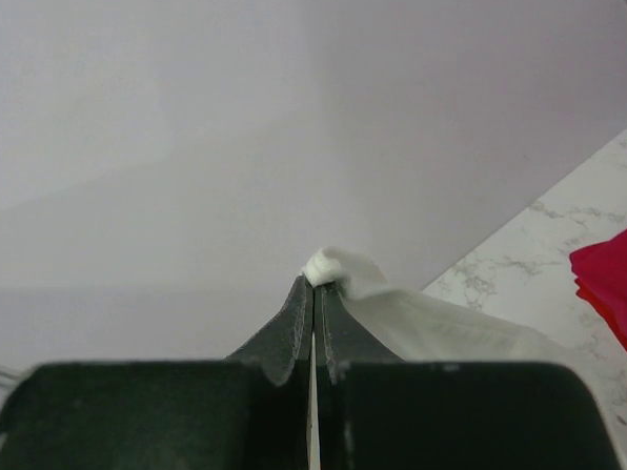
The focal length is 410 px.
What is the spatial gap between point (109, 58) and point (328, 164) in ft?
1.043

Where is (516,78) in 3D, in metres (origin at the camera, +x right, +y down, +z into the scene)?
(0.278, -0.215, 0.552)

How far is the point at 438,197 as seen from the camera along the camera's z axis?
662 mm

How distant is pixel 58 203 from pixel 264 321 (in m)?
0.408

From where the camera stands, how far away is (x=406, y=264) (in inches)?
29.39

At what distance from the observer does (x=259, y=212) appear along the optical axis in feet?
2.159

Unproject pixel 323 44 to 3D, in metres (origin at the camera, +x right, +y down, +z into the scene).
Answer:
(0.013, -0.240, 0.514)

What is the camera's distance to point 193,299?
2.498 ft

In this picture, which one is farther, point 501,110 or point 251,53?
point 501,110

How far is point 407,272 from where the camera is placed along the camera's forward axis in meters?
0.758

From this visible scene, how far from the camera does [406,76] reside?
0.543m

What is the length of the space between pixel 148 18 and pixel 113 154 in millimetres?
195

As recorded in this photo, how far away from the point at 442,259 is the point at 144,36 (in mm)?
580

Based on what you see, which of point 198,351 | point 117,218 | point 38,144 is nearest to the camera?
point 38,144

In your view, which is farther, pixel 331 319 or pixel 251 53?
pixel 251 53

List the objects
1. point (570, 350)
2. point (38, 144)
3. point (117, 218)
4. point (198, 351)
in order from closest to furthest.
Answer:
point (570, 350) → point (38, 144) → point (117, 218) → point (198, 351)

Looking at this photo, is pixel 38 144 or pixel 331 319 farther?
pixel 38 144

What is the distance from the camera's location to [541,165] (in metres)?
0.638

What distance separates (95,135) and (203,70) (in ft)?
0.594

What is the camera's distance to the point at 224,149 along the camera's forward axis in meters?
0.591

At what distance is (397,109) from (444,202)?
0.607 feet

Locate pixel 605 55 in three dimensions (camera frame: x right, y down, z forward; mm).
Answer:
(395, -243, 540)

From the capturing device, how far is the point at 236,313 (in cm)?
79.2
